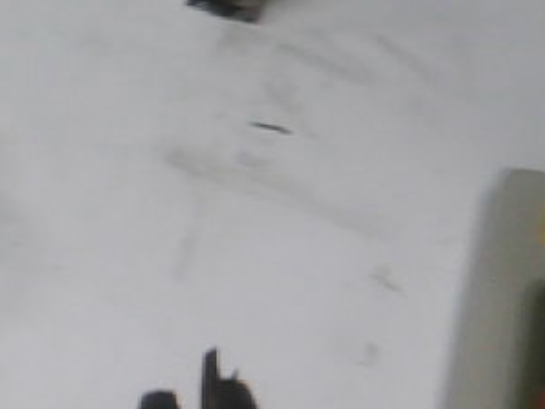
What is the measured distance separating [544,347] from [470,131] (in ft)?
0.348

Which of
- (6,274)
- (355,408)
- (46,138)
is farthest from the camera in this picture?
(46,138)

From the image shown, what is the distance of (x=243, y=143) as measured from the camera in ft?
1.069

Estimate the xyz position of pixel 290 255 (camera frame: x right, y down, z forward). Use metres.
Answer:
(0.006, 0.017, 0.307)

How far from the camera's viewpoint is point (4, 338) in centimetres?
29.7

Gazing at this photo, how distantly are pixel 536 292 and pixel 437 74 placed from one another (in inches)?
4.51

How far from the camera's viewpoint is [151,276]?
1.003 feet

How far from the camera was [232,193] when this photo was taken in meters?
0.318

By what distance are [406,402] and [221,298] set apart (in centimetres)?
6.7

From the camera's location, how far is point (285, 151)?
12.74 inches

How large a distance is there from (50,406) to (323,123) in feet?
0.448

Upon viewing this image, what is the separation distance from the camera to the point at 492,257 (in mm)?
251

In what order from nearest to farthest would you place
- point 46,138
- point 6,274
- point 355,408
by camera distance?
point 355,408 < point 6,274 < point 46,138

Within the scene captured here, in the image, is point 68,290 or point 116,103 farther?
point 116,103

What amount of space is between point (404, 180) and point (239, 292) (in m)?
0.069

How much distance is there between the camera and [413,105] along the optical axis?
329 millimetres

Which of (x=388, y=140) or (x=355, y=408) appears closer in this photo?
(x=355, y=408)

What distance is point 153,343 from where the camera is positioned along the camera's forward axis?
0.969ft

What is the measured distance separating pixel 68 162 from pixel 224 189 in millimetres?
59

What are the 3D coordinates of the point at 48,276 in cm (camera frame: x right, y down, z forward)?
(-7.7, 2.5, 30.6)

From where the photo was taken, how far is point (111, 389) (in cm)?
29.0

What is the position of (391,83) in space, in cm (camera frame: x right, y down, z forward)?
(4.3, -4.4, 33.4)
